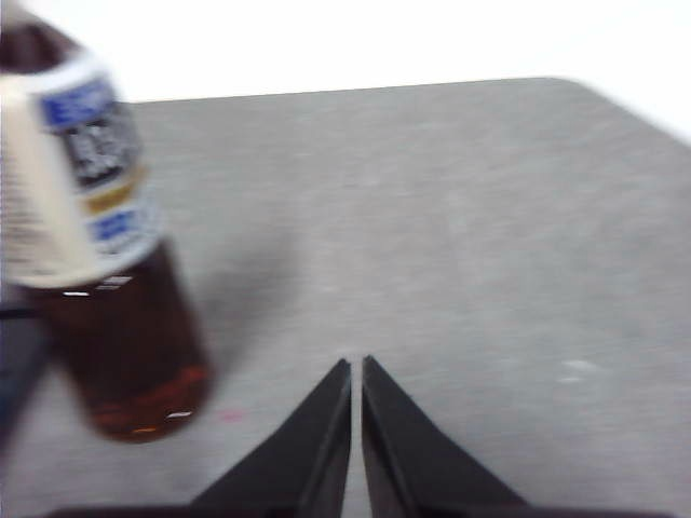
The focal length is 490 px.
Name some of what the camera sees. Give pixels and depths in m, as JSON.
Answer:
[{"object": "dark bottle", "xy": [103, 259], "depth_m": 0.188}]

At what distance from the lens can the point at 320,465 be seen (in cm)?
7.7

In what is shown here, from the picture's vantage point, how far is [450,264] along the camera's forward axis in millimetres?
350

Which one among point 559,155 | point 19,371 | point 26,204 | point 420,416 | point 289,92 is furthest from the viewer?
point 289,92

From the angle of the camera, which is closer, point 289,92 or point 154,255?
point 154,255

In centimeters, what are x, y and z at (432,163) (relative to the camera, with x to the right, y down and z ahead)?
(7.8, -9.3, 48.3)

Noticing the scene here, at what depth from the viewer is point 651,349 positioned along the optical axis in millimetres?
280

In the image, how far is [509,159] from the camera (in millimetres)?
485

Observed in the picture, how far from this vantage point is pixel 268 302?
1.053 feet

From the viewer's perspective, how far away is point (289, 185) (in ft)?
1.489

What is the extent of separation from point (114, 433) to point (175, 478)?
3.6 centimetres

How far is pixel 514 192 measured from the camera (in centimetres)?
43.1

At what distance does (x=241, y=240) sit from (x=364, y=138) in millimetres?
220

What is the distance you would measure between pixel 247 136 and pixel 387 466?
514mm

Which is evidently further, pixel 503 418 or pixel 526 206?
pixel 526 206

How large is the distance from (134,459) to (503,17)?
67.0cm

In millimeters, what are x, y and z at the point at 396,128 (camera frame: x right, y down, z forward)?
(49, -148, 560)

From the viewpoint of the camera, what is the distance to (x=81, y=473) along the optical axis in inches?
8.93
